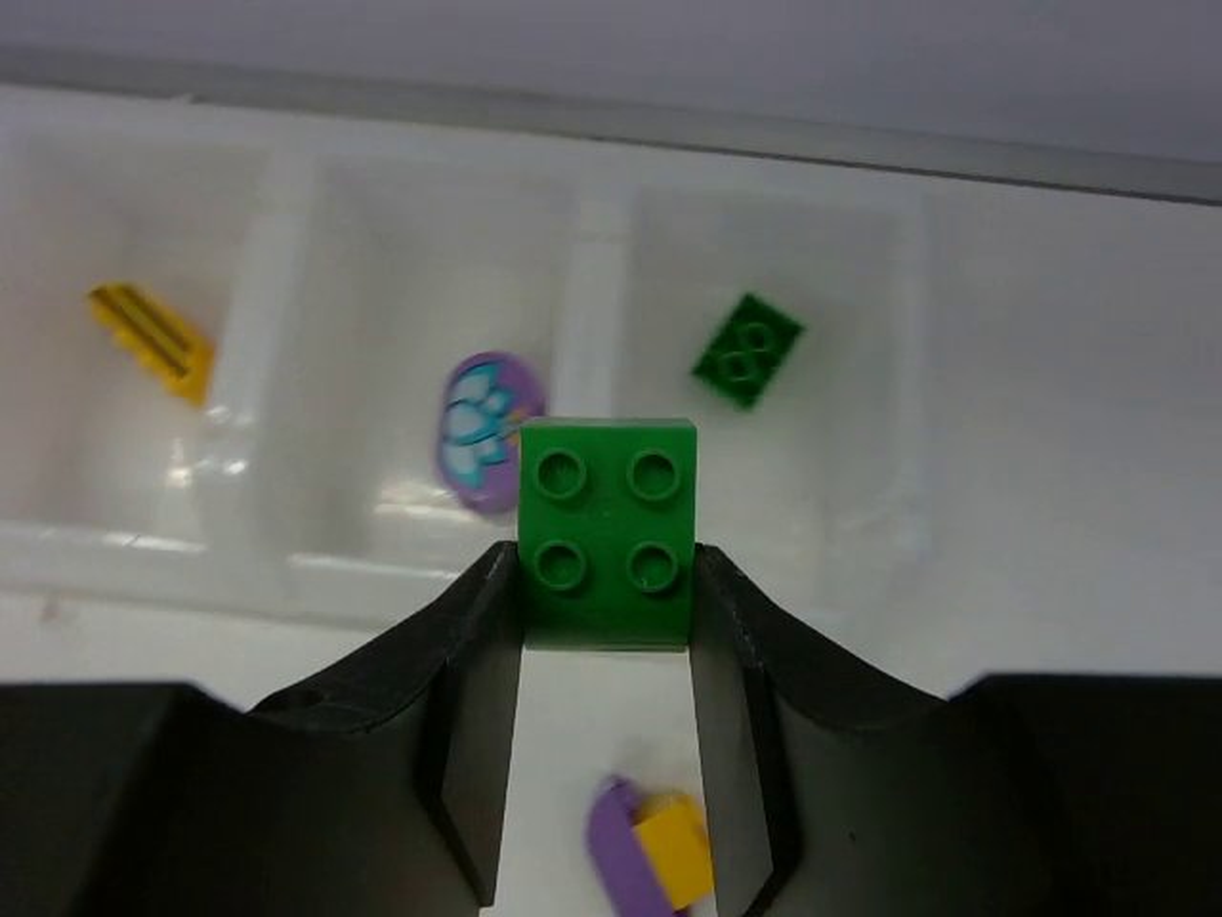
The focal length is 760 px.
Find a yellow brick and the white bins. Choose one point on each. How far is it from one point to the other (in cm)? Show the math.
Yellow brick: at (153, 339), depth ≈ 31.1 cm
White bins: at (592, 268), depth ≈ 27.2 cm
Offset in the image plane ≈ 18.5 cm
Depth offset = 31.1 - 27.2 = 3.9 cm
Straight-line distance = √(offset in the image plane² + depth offset²) = √(18.5² + 3.9²) = 18.9 cm
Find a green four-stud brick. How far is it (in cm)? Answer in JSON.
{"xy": [611, 532], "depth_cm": 13.2}
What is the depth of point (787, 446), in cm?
33.4
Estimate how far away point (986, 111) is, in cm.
36.3
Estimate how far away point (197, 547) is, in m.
0.28
